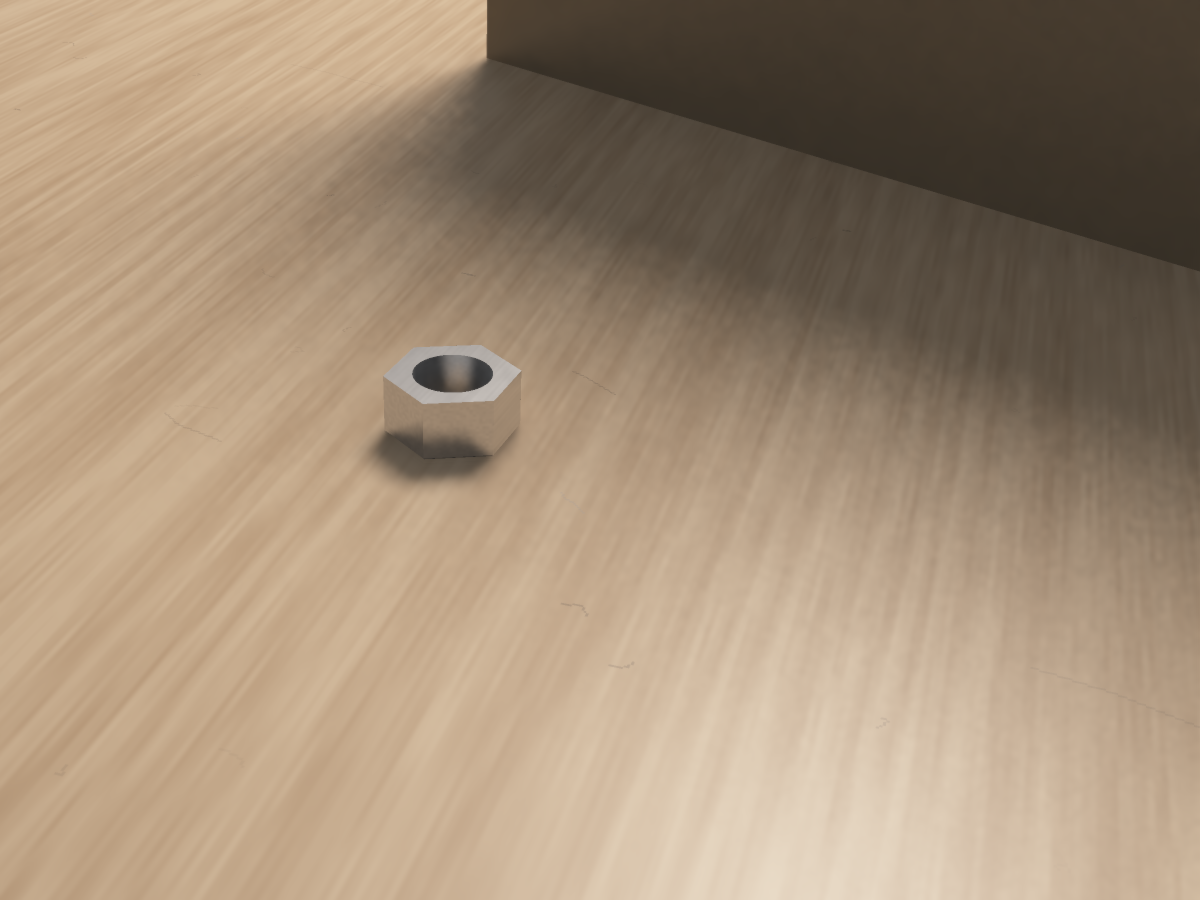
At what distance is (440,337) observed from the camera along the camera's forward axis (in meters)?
0.286

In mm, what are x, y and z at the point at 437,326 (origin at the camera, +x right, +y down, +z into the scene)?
(-30, -23, 290)

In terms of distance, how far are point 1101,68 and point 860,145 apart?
61mm

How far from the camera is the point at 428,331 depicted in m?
0.288

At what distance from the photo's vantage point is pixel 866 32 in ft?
1.168

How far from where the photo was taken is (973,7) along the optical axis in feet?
1.108

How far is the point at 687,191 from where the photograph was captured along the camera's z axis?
1.160ft

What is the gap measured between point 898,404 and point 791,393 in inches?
0.73

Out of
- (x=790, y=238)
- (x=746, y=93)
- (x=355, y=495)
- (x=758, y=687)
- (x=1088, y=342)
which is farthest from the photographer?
(x=746, y=93)

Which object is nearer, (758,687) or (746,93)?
(758,687)

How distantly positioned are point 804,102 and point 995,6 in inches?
2.12

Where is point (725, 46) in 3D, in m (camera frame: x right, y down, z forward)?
(0.030, -0.098, 0.381)

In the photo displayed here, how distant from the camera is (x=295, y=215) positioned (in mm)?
331

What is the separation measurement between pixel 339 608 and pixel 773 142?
8.23 inches

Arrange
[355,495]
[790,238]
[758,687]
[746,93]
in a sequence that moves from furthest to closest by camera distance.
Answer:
1. [746,93]
2. [790,238]
3. [355,495]
4. [758,687]

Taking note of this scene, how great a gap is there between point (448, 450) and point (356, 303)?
2.34 inches

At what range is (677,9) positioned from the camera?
0.386 m

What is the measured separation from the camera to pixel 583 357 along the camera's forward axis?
0.282m

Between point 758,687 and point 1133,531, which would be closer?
point 758,687

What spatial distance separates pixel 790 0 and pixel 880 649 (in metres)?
0.202

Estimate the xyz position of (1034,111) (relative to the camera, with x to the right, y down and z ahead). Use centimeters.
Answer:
(9.3, -7.3, 33.8)

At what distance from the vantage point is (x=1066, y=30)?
32.7cm

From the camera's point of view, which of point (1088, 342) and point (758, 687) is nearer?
point (758, 687)
